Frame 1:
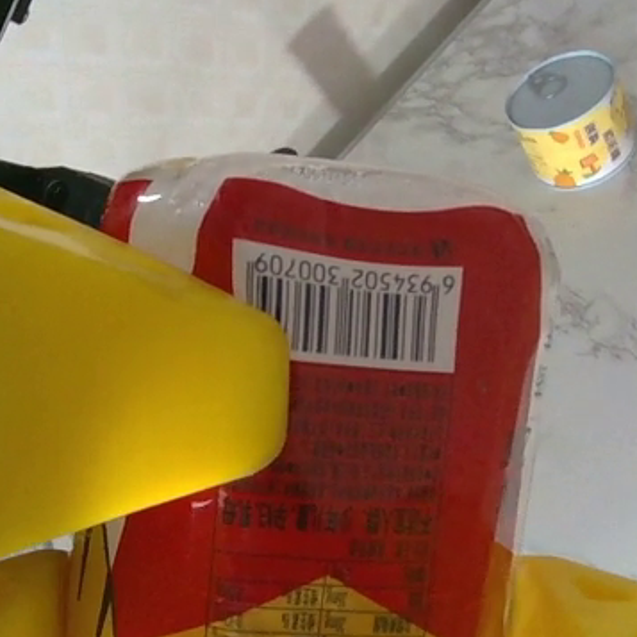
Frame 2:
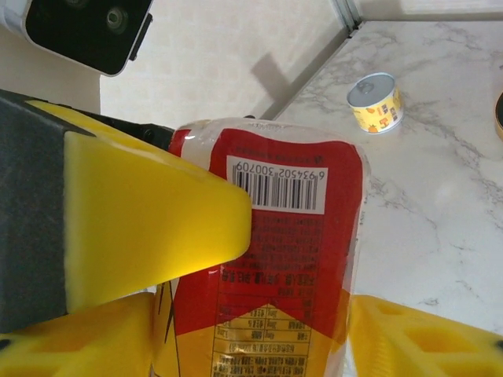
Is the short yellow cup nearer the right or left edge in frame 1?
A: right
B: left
A
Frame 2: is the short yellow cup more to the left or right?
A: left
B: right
B
